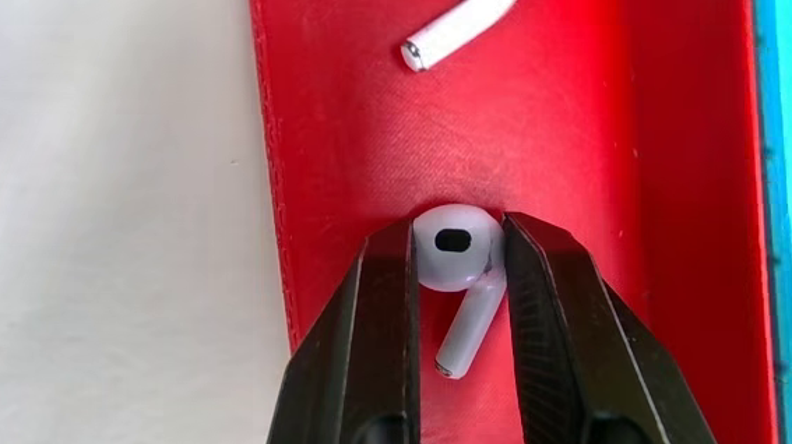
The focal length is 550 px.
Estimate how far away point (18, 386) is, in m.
0.106
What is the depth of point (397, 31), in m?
0.106
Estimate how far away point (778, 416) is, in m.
0.088
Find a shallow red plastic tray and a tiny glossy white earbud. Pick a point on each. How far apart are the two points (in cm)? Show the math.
Shallow red plastic tray: pixel (654, 98), depth ≈ 11.0 cm
Tiny glossy white earbud: pixel (451, 240), depth ≈ 9.8 cm
Offset in the image plane ≈ 4.9 cm
Depth offset = 11.0 - 9.8 = 1.2 cm
Total distance = sqrt(offset in the image plane^2 + depth offset^2) = sqrt(4.9^2 + 1.2^2) = 5.0 cm
